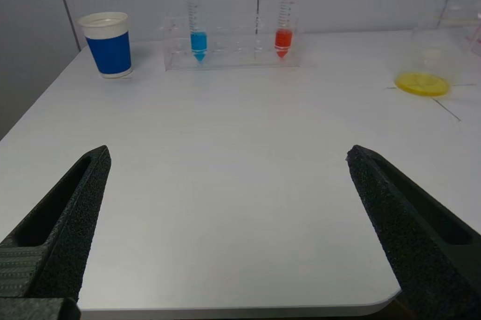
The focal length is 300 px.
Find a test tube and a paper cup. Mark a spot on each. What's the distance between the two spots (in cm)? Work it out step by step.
Test tube: at (197, 31), depth ≈ 52.6 cm
Paper cup: at (104, 25), depth ≈ 47.1 cm
Offset across the image ≈ 14.6 cm
Depth offset = 52.6 - 47.1 = 5.5 cm
Distance = sqrt(offset across the image^2 + depth offset^2) = sqrt(14.6^2 + 5.5^2) = 15.6 cm
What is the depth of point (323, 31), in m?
0.677
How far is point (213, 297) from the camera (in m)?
0.226
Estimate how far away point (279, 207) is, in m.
0.289
